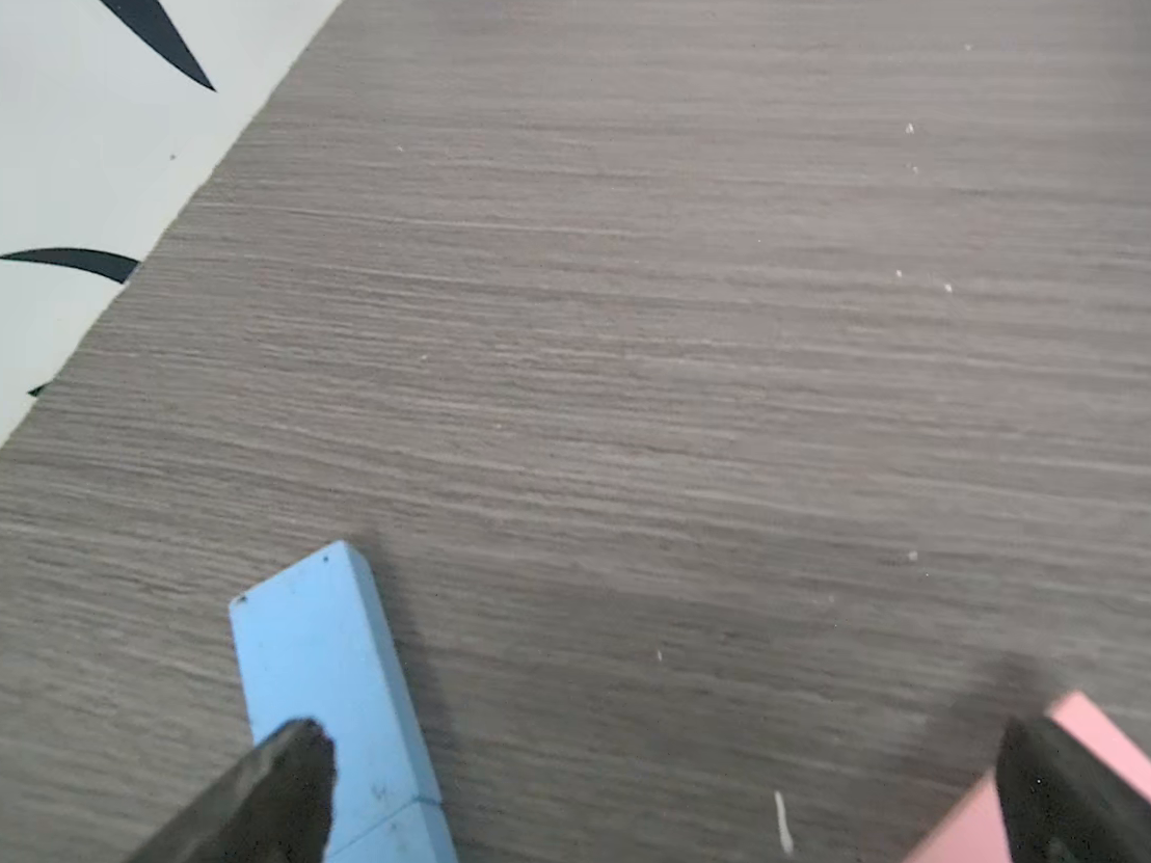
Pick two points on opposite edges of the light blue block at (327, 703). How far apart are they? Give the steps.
True size ≈ 5.8 cm
Edge pixels: (285, 570), (367, 830)
Apparent size = √((367 - 285)² + (830 - 570)²) = 273 px
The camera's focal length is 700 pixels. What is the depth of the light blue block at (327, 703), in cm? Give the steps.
Distance from the camera = focal length · true size / apparent size = 700 · 5.8 / 273 = 14.9 cm
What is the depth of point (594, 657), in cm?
16.1
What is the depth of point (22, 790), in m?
0.156
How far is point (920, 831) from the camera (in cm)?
13.6
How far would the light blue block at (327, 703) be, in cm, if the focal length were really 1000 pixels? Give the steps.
Distance from the camera = focal length · true size / apparent size = 1000 · 5.8 / 273 = 21.2 cm
